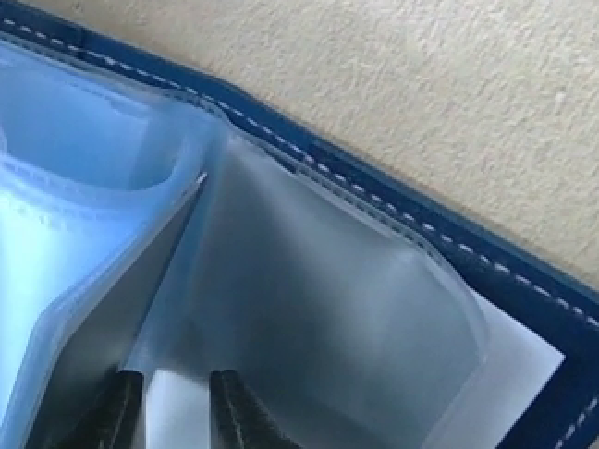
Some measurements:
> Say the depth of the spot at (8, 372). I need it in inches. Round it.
About 4 inches
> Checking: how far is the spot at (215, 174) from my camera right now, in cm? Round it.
About 13 centimeters
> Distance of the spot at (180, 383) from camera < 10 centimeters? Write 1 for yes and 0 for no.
0
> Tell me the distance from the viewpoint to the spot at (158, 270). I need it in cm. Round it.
About 13 centimeters
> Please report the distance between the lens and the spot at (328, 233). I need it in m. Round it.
About 0.13 meters
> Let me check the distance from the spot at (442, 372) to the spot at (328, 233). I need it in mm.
About 28 millimeters
